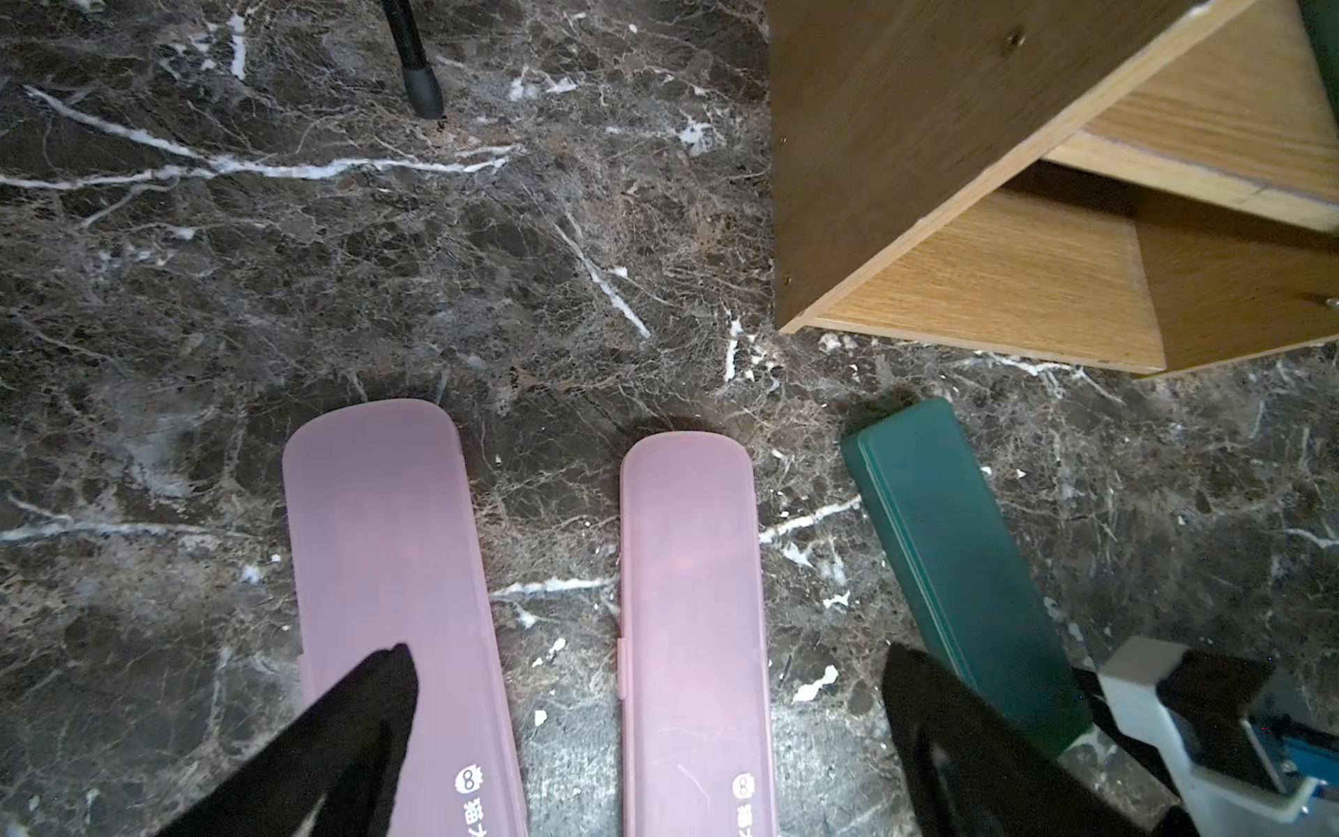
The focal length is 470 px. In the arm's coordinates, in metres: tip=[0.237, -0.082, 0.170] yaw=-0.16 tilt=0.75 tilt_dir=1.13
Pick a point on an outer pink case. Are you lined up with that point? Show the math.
Outer pink case: pixel (694, 632)
Going straight down, the gripper lands at: (582, 588)
Offset right in the image ≈ 0.055 m
Offset up in the image ≈ -0.020 m
Image right, in the arm's axes = (cos(yaw), sin(yaw)) = (cos(-0.16), sin(-0.16)) = (0.987, -0.159)
Image up, in the arm's axes = (-sin(yaw), cos(yaw)) = (0.159, 0.987)
Move = offset right * image right + offset up * image up = 0.055 * (0.987, -0.159) + (-0.020) * (0.159, 0.987) = (0.051, -0.028) m
New position = tip + move = (0.237, -0.082) + (0.051, -0.028) = (0.288, -0.110) m
Length of the move = sqrt(0.051^2 + (-0.028)^2) = 0.058 m
Lined up (within 0.02 m)? 0.058 >= 0.02, so no
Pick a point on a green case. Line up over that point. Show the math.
Green case: pixel (987, 629)
Going straight down, the gripper lands at: (582, 588)
Offset right in the image ≈ 0.221 m
Offset up in the image ≈ -0.023 m
Image right, in the arm's axes = (cos(yaw), sin(yaw)) = (cos(-0.16), sin(-0.16)) = (0.987, -0.159)
Image up, in the arm's axes = (-sin(yaw), cos(yaw)) = (0.159, 0.987)
Move = offset right * image right + offset up * image up = 0.221 * (0.987, -0.159) + (-0.023) * (0.159, 0.987) = (0.214, -0.058) m
New position = tip + move = (0.237, -0.082) + (0.214, -0.058) = (0.451, -0.140) m
Length of the move = sqrt(0.214^2 + (-0.058)^2) = 0.222 m
Already lined up (within 0.02 m)? 0.222 >= 0.02, so no
